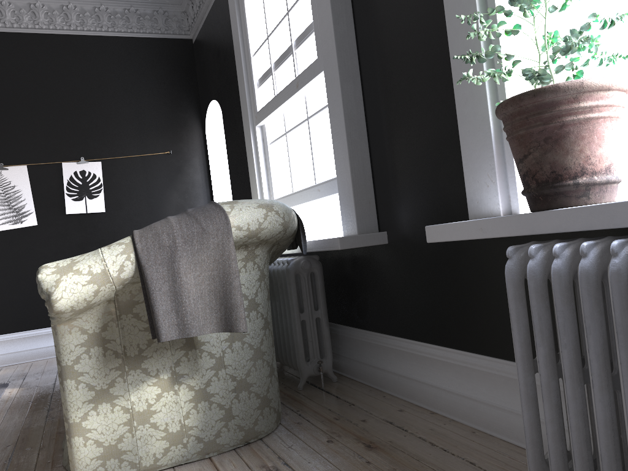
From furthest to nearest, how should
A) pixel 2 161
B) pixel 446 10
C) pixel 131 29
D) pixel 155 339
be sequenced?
pixel 131 29, pixel 2 161, pixel 155 339, pixel 446 10

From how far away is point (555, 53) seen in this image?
1565 mm

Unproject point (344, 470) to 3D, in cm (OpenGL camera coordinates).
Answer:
(12, -88, -213)

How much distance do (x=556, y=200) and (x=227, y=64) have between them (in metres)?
4.43

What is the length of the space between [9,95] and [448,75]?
5.22 metres

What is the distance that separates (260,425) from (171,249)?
99cm

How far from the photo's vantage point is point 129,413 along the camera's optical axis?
90.1 inches

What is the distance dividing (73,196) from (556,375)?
5.64m

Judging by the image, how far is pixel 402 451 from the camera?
2.25 m

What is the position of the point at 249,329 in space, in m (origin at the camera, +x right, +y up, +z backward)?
(-0.31, -0.39, -2.57)

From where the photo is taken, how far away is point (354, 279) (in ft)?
11.1

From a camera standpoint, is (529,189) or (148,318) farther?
(148,318)

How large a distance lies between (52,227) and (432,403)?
4817 mm

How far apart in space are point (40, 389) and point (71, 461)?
242 centimetres

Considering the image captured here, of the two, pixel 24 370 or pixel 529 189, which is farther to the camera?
pixel 24 370

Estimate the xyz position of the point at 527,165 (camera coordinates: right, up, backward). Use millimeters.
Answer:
(633, 239, -1614)

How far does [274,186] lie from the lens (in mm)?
4423

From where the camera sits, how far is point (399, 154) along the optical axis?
2773 millimetres

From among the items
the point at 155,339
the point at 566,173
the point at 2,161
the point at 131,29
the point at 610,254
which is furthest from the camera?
the point at 131,29

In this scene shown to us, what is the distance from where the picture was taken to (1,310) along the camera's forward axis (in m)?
5.69

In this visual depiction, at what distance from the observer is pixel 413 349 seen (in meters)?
2.82

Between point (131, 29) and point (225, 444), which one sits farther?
point (131, 29)

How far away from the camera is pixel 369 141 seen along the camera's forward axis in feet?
9.95
